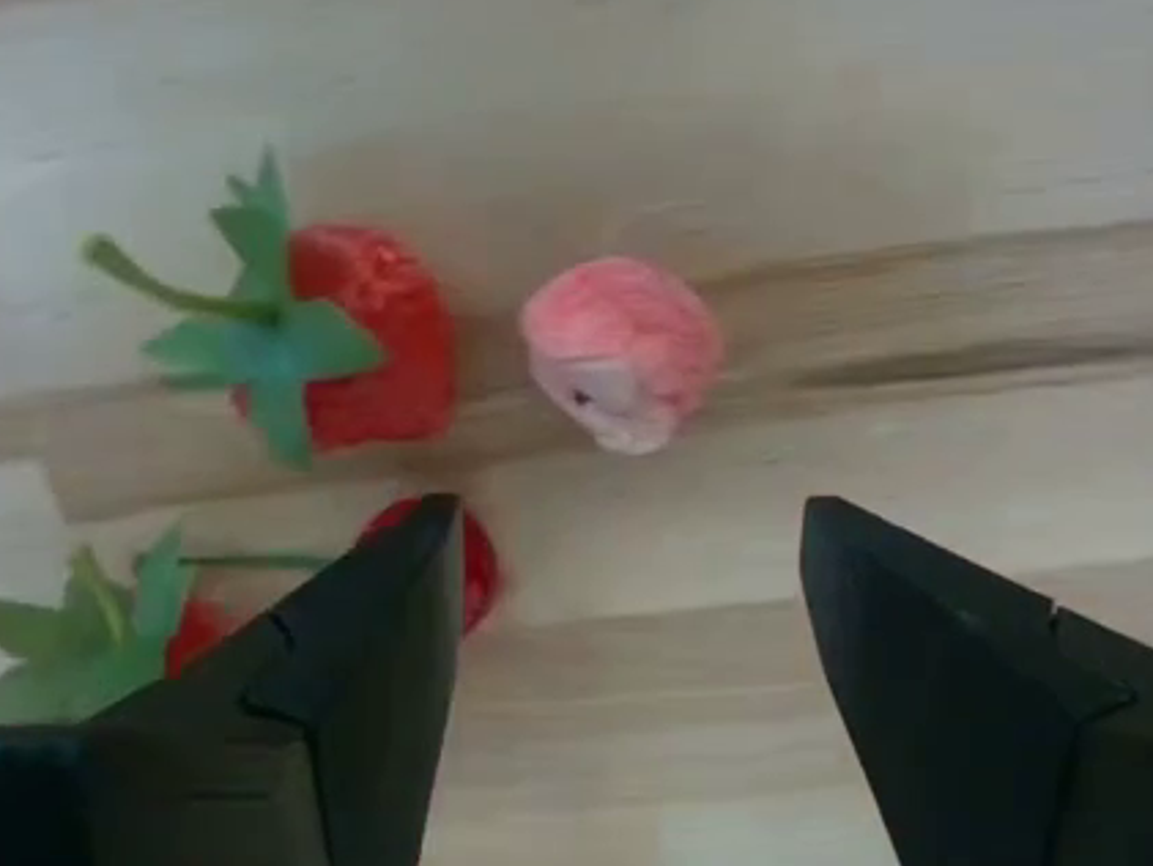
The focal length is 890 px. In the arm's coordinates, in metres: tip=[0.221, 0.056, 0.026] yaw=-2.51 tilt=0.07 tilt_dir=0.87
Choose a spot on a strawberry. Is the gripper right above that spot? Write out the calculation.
Strawberry: at (321, 343)
Spot straight below the gripper: (655, 474)
Offset right in the picture ≈ -0.043 m
Offset up in the picture ≈ 0.021 m
Picture right, in the arm's axes = (cos(yaw), sin(yaw)) = (cos(-2.51), sin(-2.51)) = (-0.807, -0.590)
Picture up, in the arm's axes = (-sin(yaw), cos(yaw)) = (0.590, -0.807)
Move = offset right × picture right + offset up × picture up = -0.043 × (-0.807, -0.590) + 0.021 × (0.590, -0.807) = (0.047, 0.008) m
Target = tip + move = (0.221, 0.056) + (0.047, 0.008) = (0.268, 0.064) m
Distance to move = √(0.047² + 0.008²) = 0.048 m
Lined up (within 0.02 m)? 0.048 ≥ 0.02, so no
